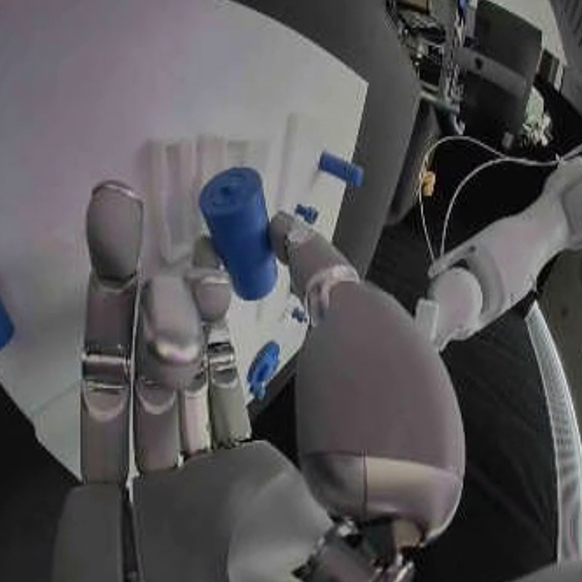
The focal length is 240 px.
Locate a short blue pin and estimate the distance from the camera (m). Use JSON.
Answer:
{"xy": [341, 165], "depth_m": 0.209}

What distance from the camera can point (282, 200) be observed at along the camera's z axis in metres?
0.202

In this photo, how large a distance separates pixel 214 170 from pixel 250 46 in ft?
0.225

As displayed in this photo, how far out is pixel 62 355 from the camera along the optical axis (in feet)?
0.287

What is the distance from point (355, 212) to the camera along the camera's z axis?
1.353ft

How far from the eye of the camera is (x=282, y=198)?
20.1cm

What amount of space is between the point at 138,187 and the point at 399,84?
18.40 inches

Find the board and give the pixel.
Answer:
[30, 119]

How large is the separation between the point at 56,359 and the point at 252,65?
18.4 cm

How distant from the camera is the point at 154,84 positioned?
84mm

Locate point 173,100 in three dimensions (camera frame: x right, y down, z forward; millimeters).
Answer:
(-55, -79, 95)

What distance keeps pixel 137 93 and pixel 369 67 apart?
28.9 cm

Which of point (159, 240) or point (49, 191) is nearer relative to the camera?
point (49, 191)

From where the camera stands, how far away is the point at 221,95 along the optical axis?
0.115 metres

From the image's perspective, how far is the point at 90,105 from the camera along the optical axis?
0.063 meters

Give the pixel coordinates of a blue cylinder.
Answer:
[240,231]

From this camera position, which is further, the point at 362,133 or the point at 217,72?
the point at 362,133

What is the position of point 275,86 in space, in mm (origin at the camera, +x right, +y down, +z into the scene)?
(-7, -116, 144)

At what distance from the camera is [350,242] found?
1.489 feet

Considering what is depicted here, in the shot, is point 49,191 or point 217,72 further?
point 217,72
